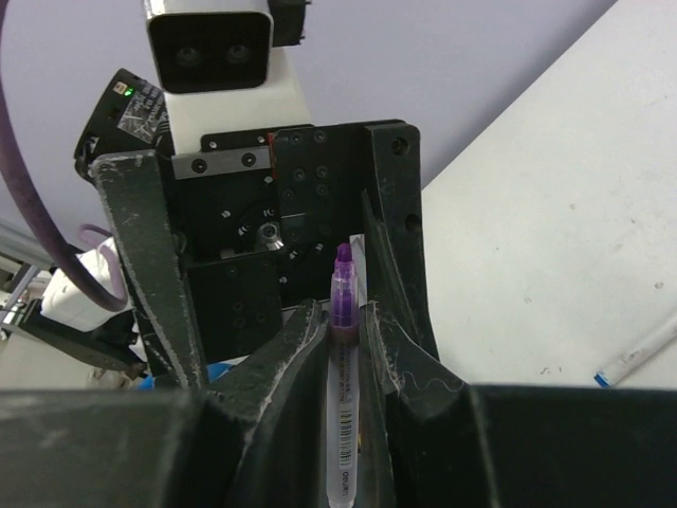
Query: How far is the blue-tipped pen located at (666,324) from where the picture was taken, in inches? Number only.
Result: 14.9
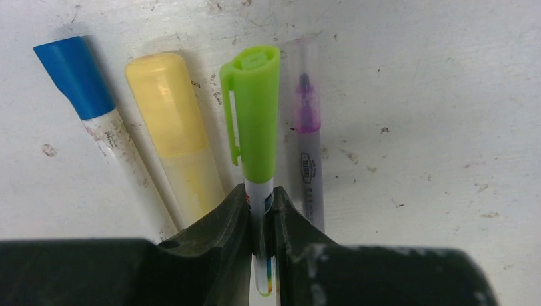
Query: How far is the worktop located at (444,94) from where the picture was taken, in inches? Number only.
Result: 5.2
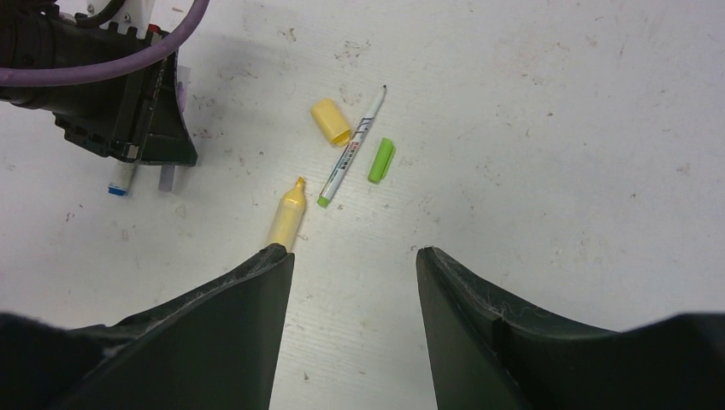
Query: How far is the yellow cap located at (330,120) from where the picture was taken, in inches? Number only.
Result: 13.6
